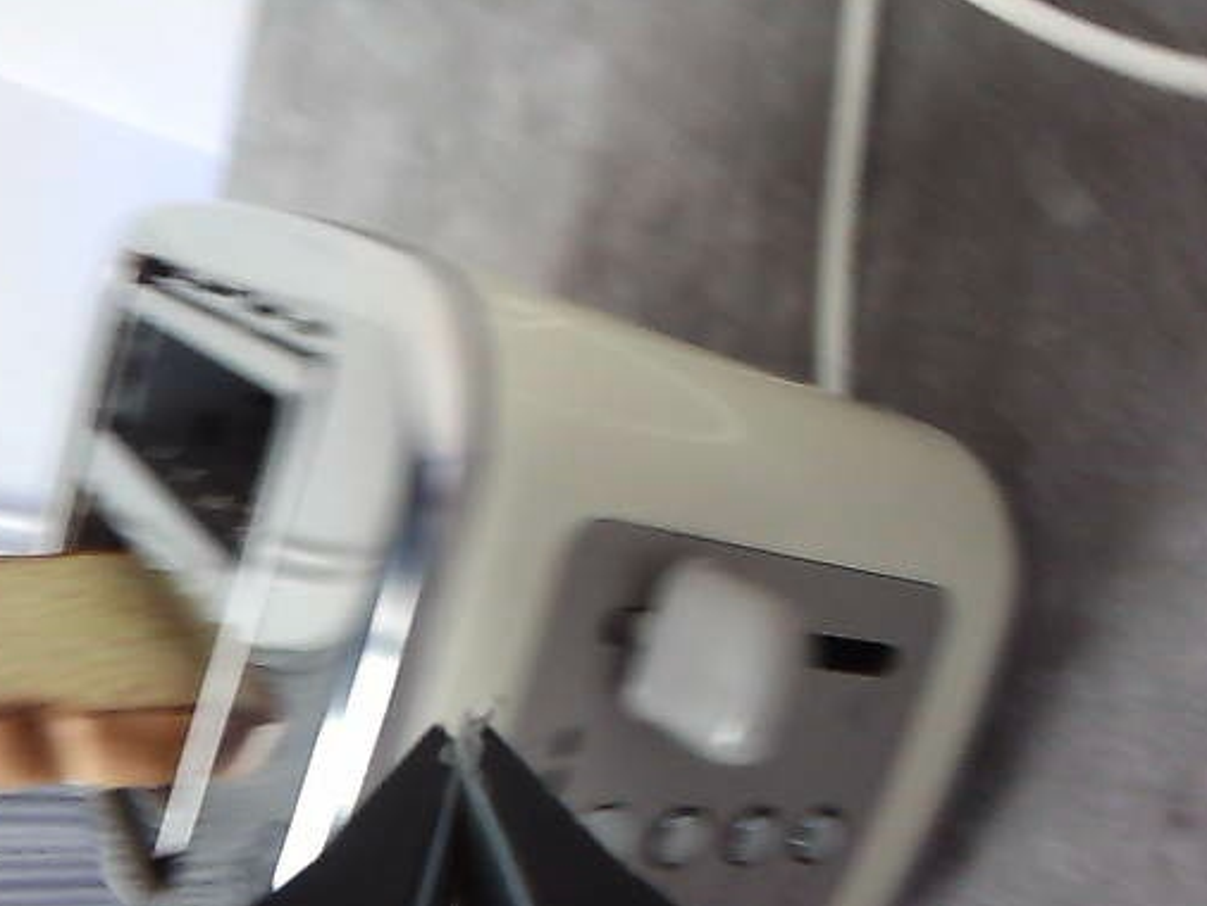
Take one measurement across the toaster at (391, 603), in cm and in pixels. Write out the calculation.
Real span ≈ 26.6 cm
Edges: (53, 513), (961, 755)
Span in the image = √((961 − 53)² + (755 − 513)²) = 940 px
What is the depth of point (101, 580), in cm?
27.3
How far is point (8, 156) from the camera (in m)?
0.786
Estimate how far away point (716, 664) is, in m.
0.167
